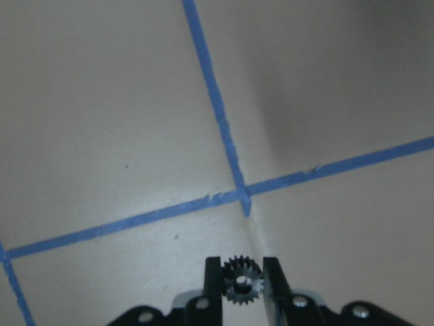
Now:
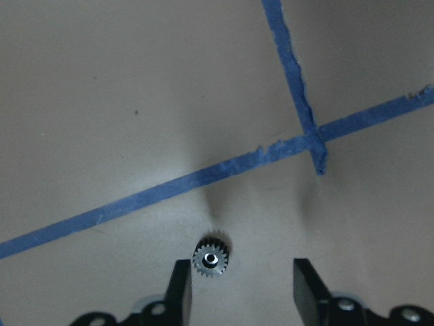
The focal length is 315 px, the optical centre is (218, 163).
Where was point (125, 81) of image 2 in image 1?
[120, 145]
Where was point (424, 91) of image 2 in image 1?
[314, 169]
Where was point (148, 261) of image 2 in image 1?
[128, 265]
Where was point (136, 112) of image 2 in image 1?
[126, 166]
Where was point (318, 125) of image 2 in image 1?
[246, 185]
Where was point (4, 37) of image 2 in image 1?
[40, 108]
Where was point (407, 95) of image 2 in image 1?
[304, 171]
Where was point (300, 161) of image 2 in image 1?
[233, 207]
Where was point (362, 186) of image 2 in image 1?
[273, 226]
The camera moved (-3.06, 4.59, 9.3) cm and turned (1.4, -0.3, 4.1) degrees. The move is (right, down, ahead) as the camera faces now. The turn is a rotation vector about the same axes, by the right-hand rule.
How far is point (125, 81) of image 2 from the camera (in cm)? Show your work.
Same point in image 1: (120, 145)
Lens distortion: small
Without the rotation = (120, 145) rotated by (-1.4, 0.3, -4.1) degrees = (121, 160)
Disparity in y = 160 - 81 = 79 px
Pixels from centre = 160 - 163 = -3 px
Depth = (focal length * move down - pixels from centre * move ahead) / disparity = (315 * 4.59 - (-3) * 9.3) / 79 = (1445.85 - (-27.9)) / 79 = 1473.75 / 79 = 18.7 cm
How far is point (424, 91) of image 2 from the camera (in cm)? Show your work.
Same point in image 1: (314, 169)
Lens distortion: small
Without the rotation = (314, 169) rotated by (-1.4, 0.3, -4.1) degrees = (316, 170)
Disparity in x = 316 - 424 = -108 px
Pixels from centre = 316 - 218 = 98 px
Depth = (focal length * move right - pixels from centre * move ahead) / disparity = (315 * (-3.06) - 98 * 9.3) / (-108) = (-963.9 - 911.4) / (-108) = -1875.3 / (-108) = 17.4 cm
